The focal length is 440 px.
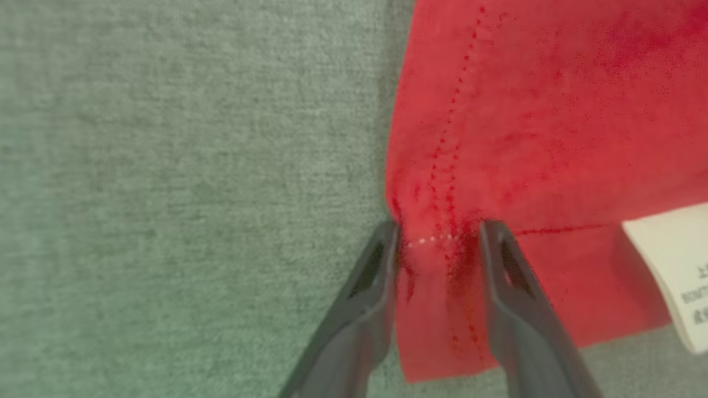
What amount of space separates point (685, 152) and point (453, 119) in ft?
0.25

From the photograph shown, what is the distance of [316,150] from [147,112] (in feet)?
0.11

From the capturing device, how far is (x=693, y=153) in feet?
0.37

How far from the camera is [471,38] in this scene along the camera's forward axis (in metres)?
0.10

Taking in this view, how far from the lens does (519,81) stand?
4.11 inches

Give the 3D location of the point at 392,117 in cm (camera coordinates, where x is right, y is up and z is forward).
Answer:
(1.0, 1.9, 10.3)

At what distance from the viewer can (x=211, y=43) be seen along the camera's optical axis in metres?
0.10

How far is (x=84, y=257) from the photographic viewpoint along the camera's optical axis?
3.58 inches

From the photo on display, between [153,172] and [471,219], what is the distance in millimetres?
70

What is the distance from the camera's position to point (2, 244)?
0.292ft

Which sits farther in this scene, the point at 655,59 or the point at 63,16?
the point at 655,59

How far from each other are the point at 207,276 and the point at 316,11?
0.199ft

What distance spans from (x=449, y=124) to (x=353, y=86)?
0.02 metres

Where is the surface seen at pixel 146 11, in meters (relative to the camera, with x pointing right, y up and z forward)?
(-0.040, 0.036, 0.093)

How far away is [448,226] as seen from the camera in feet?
0.34

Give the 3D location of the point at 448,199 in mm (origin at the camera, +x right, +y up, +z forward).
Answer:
(23, 0, 104)

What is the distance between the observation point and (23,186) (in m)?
0.09

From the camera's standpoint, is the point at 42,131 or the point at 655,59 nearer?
the point at 42,131

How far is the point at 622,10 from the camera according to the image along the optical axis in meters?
0.10

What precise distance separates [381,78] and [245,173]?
0.04 meters
